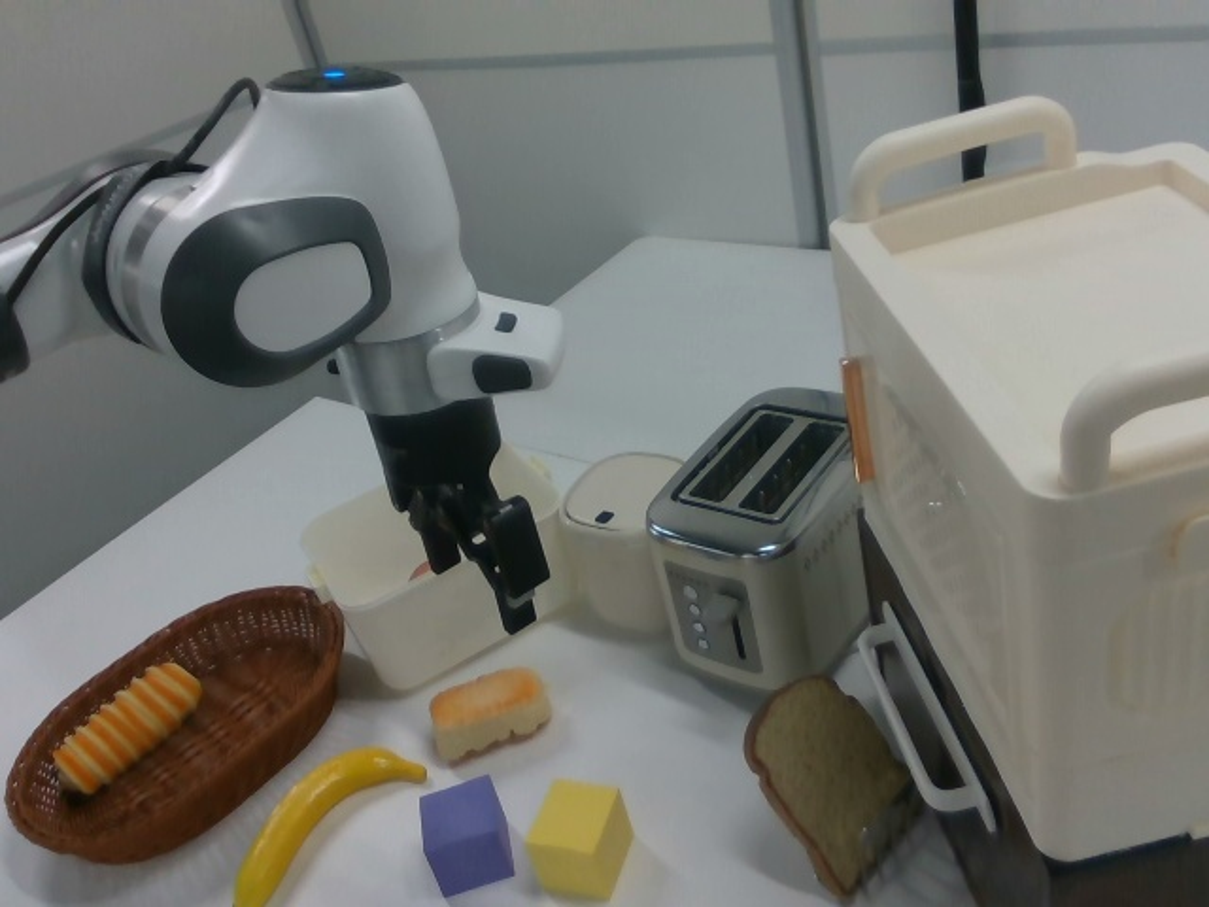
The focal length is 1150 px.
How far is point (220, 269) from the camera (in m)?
0.523
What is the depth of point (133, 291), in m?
0.550
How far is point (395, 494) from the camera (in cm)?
77.7
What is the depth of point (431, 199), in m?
0.593
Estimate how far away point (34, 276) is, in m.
0.583
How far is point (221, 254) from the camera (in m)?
0.523
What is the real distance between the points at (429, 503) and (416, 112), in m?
0.254
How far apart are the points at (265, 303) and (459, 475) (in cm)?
17.7
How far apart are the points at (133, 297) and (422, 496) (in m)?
0.225
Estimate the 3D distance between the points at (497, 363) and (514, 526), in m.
0.102
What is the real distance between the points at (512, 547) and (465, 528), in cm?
4.4
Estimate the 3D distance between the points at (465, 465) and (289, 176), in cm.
20.0
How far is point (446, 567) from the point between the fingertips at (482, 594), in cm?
4.3
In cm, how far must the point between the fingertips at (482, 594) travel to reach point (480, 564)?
7.0
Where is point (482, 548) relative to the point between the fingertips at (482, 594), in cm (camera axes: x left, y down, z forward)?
-0.7, -3.6, -6.8
